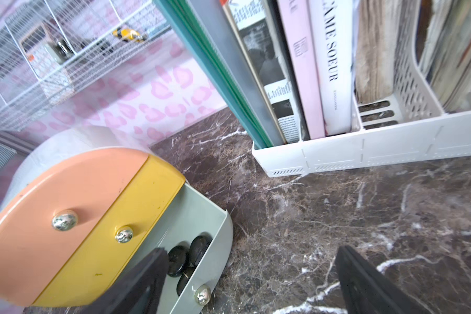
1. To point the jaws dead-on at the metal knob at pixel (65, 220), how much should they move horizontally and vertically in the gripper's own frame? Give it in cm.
left by 22.0; down by 6.8
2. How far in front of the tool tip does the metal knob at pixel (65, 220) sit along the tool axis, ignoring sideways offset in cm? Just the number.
9.1
